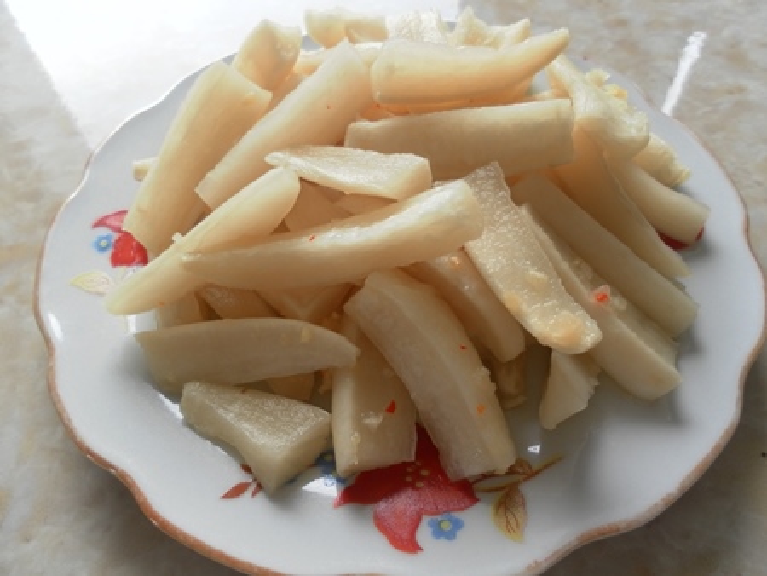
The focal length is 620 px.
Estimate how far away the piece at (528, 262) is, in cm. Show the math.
Opposite edges: (468, 174), (578, 354)
Actual size ≈ 5.5 cm
Apparent size = √((578 - 468)² + (354 - 174)²) = 211 px
Distance = focal length · actual size / apparent size = 620 · 5.5 / 211 = 16.2 cm
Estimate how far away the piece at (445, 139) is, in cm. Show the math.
Opposite edges: (343, 145), (572, 120)
Actual size ≈ 6.5 cm
Apparent size = √((572 - 343)² + (145 - 120)²) = 230 px
Distance = focal length · actual size / apparent size = 620 · 6.5 / 230 = 17.5 cm
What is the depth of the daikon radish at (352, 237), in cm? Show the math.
Opposite edges: (206, 281), (479, 205)
Actual size ≈ 7.3 cm
Apparent size = √((479 - 206)² + (281 - 205)²) = 283 px
Distance = focal length · actual size / apparent size = 620 · 7.3 / 283 = 16.0 cm
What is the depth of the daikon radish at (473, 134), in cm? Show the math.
Opposite edges: (343, 144), (573, 119)
Actual size ≈ 6.5 cm
Apparent size = √((573 - 343)² + (144 - 119)²) = 231 px
Distance = focal length · actual size / apparent size = 620 · 6.5 / 231 = 17.4 cm
